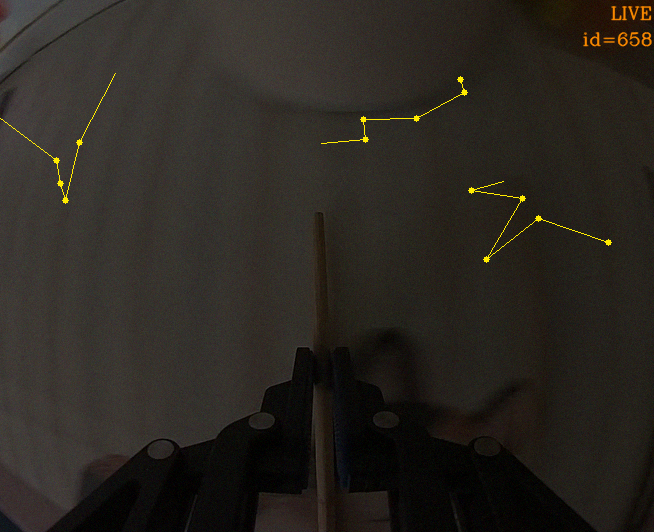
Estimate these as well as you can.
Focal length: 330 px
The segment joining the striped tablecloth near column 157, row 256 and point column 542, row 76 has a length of 260 mm.
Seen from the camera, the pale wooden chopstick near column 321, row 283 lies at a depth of 136 mm.
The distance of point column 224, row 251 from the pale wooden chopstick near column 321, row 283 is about 51 mm.
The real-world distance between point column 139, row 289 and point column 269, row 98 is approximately 127 mm.
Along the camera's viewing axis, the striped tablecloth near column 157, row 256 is 155 mm out.
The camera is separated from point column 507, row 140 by 147 mm.
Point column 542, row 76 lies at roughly 152 mm from the camera.
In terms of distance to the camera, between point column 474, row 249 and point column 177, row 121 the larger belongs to point column 177, row 121.
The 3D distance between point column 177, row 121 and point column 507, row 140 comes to 190 mm.
